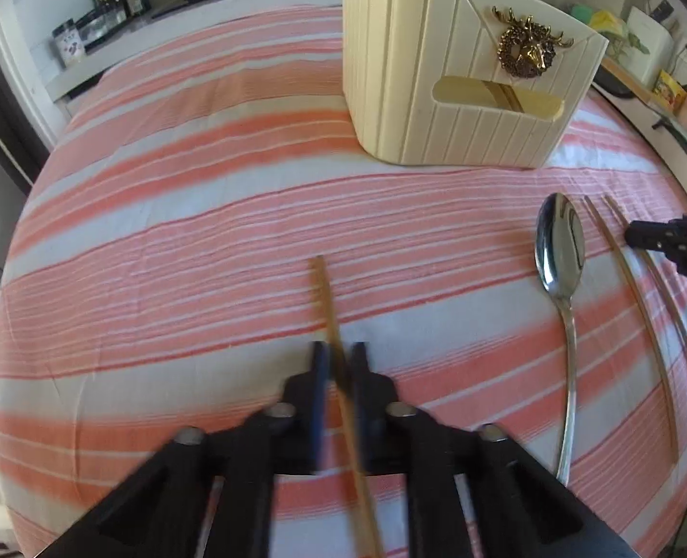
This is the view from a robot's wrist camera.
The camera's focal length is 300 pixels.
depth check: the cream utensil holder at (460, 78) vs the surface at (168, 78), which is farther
The surface at (168, 78), by depth.

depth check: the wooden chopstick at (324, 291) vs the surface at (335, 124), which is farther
The surface at (335, 124), by depth.

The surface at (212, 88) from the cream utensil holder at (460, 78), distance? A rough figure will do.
About 22 cm, straight-line.

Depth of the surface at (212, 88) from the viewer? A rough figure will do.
Its depth is about 22 cm.

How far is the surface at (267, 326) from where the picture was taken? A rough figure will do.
Around 13 cm.

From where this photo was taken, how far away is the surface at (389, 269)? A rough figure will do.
Estimated at 14 cm.

